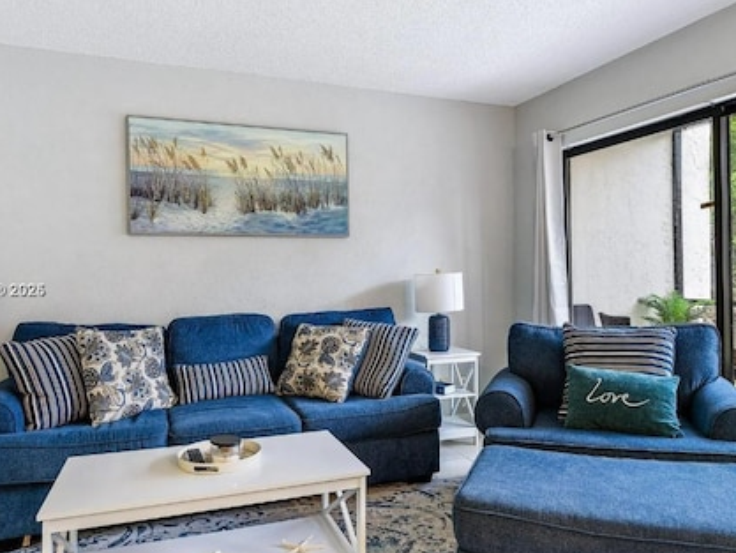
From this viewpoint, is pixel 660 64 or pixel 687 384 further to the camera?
pixel 660 64

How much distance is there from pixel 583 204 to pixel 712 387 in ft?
6.24

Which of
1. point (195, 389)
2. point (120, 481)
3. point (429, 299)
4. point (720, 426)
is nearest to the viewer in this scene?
point (120, 481)

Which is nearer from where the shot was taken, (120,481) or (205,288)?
(120,481)

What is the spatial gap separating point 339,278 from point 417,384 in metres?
1.11

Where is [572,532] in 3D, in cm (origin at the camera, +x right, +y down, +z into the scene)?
(59, 74, 161)

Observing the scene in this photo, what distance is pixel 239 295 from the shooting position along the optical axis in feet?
12.3

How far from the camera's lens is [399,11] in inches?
116

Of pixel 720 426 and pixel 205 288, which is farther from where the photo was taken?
pixel 205 288

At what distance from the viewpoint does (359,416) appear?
295 centimetres

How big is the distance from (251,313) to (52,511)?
81.6 inches

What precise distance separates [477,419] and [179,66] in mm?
2800

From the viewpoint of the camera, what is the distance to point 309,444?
2.31 meters

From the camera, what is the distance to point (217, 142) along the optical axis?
368 centimetres

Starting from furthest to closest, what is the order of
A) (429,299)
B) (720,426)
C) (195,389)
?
(429,299) > (195,389) > (720,426)

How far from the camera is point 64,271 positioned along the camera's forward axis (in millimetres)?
3383

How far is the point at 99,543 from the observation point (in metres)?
2.44

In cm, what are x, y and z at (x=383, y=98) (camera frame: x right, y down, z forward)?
(12, -129, 417)

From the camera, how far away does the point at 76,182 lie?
3418 millimetres

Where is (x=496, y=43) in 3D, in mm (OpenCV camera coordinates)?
(754, -1358, 3362)

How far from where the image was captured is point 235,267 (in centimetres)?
374

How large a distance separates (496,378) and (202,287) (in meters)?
1.94

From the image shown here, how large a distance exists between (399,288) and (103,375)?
210 centimetres
